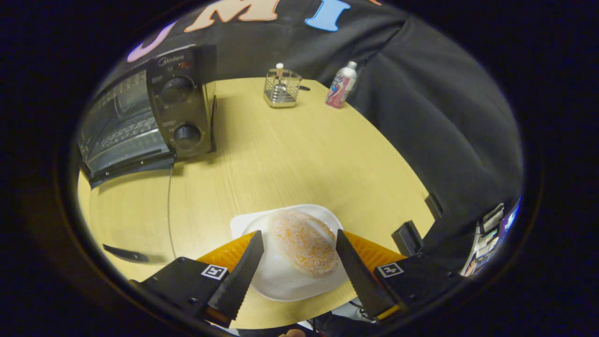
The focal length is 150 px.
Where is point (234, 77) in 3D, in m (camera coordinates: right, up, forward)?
(-0.276, 0.446, 0.451)

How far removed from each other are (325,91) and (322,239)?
640 mm

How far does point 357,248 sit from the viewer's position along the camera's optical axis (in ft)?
0.33

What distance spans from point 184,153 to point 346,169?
28.0cm

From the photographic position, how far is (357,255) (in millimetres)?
89

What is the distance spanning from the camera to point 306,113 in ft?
1.25

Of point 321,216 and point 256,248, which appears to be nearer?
point 256,248

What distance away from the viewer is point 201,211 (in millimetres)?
161

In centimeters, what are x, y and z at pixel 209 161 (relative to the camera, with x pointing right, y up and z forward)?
(-14.8, 2.3, 21.1)

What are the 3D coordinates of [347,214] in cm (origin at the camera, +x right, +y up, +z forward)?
(6.9, -7.0, 22.2)

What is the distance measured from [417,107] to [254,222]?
0.83 m

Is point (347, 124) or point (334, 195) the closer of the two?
point (334, 195)

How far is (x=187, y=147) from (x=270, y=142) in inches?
6.00

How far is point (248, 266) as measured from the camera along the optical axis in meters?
0.09

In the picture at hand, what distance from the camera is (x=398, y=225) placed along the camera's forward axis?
234mm

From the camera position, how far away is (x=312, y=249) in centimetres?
14.2

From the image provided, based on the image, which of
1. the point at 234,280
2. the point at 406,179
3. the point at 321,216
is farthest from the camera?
the point at 406,179

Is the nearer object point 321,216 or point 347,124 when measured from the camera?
point 321,216

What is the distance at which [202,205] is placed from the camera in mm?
167

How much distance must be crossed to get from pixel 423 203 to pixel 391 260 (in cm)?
33.7

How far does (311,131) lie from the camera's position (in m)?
0.33

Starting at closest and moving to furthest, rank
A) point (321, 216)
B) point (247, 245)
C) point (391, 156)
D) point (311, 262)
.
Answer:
point (247, 245), point (311, 262), point (321, 216), point (391, 156)

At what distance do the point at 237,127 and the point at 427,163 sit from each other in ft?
2.65
